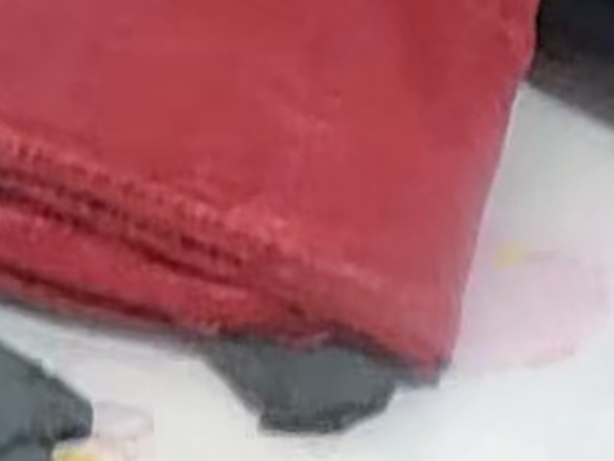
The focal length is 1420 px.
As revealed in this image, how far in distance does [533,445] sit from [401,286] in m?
0.092

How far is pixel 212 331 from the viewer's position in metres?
0.647

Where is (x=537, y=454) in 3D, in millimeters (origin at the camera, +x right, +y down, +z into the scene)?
(102, 98, 638)

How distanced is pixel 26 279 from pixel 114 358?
54mm

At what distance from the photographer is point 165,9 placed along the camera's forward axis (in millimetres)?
695

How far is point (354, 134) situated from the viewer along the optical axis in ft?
2.248

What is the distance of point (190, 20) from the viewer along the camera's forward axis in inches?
27.38

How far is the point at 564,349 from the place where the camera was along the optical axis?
2.209 feet

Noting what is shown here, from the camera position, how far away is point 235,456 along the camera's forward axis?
630mm

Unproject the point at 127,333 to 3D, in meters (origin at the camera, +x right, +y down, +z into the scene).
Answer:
(-0.083, 0.047, 0.666)

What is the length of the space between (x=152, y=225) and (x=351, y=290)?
9.3 cm

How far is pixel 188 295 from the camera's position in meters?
0.639

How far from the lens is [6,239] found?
65.1 cm

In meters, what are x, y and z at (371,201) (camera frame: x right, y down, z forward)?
(0.030, -0.014, 0.668)

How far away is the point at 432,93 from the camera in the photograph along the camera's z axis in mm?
702
